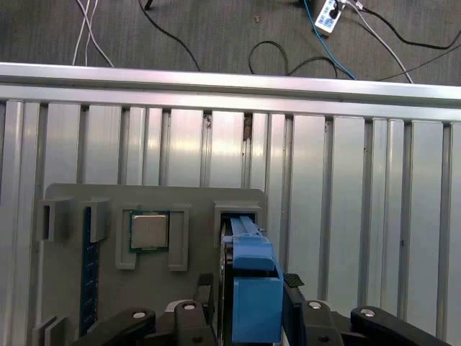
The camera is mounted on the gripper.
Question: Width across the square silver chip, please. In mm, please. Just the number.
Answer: 32

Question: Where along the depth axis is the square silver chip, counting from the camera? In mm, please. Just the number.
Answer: 257

